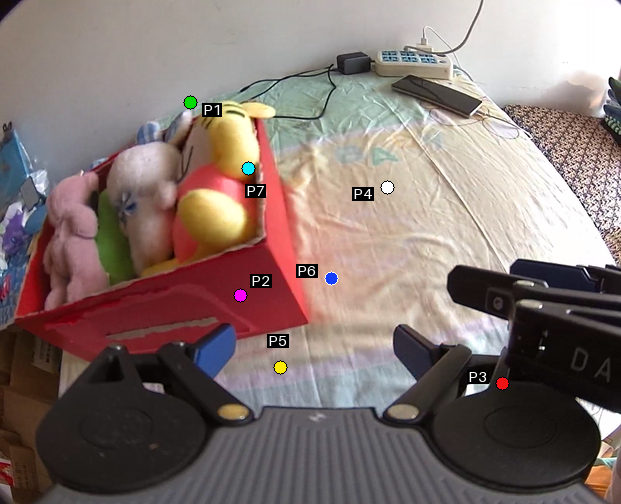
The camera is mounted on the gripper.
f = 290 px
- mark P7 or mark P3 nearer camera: mark P3
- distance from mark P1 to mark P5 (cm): 63.9
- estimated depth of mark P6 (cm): 28.0
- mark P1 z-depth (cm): 57.0
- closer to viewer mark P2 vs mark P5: mark P2
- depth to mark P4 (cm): 33.2
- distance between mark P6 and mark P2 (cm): 11.2
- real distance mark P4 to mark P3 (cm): 29.6
